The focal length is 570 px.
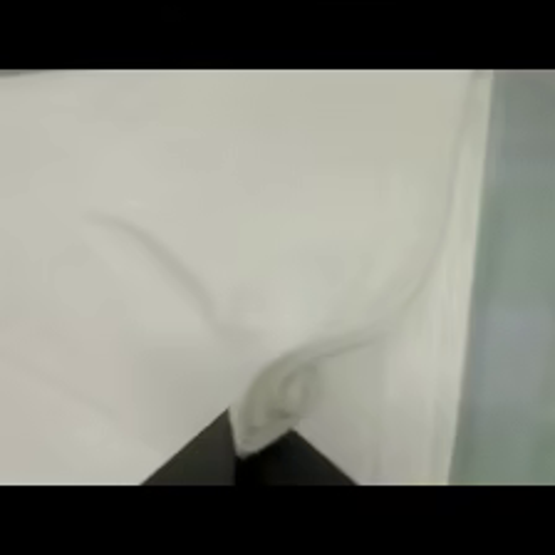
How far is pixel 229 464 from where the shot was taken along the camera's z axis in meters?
0.146

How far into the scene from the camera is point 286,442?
0.158 metres
